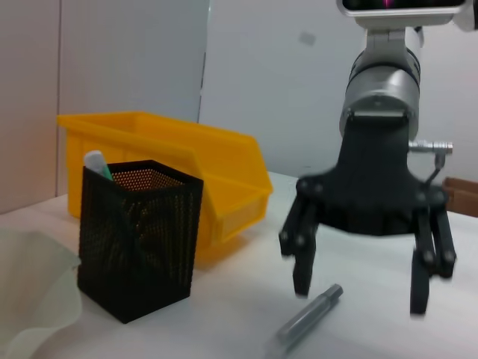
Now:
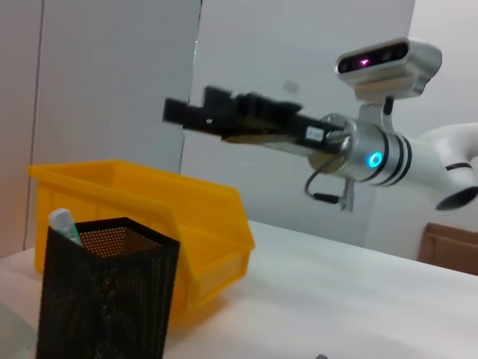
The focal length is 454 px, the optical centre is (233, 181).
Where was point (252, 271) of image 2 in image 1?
[269, 216]
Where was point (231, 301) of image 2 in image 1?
[251, 241]
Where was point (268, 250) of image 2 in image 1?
[285, 197]
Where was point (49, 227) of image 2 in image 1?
[84, 167]
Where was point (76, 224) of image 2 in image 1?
[108, 165]
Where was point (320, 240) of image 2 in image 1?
hidden
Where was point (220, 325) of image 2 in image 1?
[241, 261]
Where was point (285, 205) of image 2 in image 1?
[302, 156]
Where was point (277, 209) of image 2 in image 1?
[294, 160]
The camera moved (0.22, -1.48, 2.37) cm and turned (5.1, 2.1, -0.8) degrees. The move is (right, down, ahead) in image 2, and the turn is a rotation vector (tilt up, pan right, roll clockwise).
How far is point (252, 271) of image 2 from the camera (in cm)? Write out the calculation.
Match in image 1: (269, 216)
Lens distortion: small
Without the rotation = (269, 216) rotated by (-5.1, -2.1, 0.8) degrees = (252, 257)
Shift in y = 257 - 271 = -14 px
Pixels from centre = 257 - 181 = 76 px
Depth = (focal length * move down - pixels from centre * move ahead) / shift = (454 * (-1.48) - 76 * 2.37) / (-14) = (-671.92 - 180.12) / (-14) = -852.04 / (-14) = 60.9 cm
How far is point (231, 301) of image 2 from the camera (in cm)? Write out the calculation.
Match in image 1: (251, 241)
Lens distortion: small
Without the rotation = (251, 241) rotated by (-5.1, -2.1, 0.8) degrees = (233, 283)
Shift in y = 283 - 301 = -18 px
Pixels from centre = 283 - 181 = 102 px
Depth = (focal length * move down - pixels from centre * move ahead) / shift = (454 * (-1.48) - 102 * 2.37) / (-18) = (-671.92 - 241.74) / (-18) = -913.66 / (-18) = 50.8 cm
